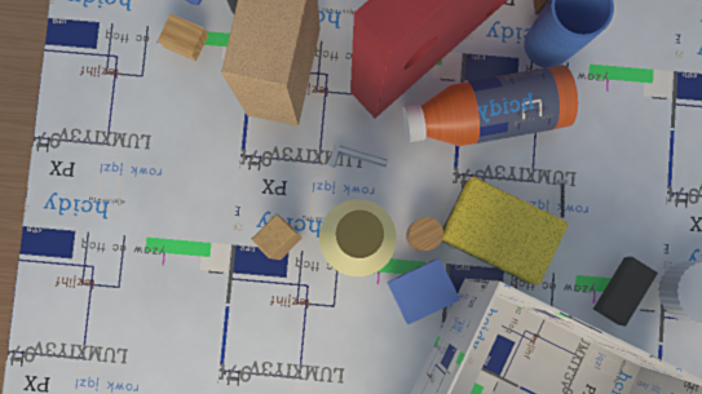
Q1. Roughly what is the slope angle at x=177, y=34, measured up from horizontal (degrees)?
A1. Approx. 0°

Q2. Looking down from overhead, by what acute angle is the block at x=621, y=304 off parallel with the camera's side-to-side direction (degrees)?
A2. Approx. 58°

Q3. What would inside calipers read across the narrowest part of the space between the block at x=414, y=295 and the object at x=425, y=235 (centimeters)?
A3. Approx. 1 cm

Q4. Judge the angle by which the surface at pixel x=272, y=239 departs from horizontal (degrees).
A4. Approx. 0°

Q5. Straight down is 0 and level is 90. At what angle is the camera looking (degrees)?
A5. Approx. 7°

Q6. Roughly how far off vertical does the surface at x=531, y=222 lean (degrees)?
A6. Approx. 90°

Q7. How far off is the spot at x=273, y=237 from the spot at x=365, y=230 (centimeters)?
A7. Approx. 10 cm

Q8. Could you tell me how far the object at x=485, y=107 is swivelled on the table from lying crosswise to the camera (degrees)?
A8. Approx. 10°

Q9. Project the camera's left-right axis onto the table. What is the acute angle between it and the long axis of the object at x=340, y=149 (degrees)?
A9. Approx. 16°

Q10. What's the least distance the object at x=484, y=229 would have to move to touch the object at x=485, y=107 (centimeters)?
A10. Approx. 3 cm

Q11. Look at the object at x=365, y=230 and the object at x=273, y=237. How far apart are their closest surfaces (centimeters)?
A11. Approx. 2 cm

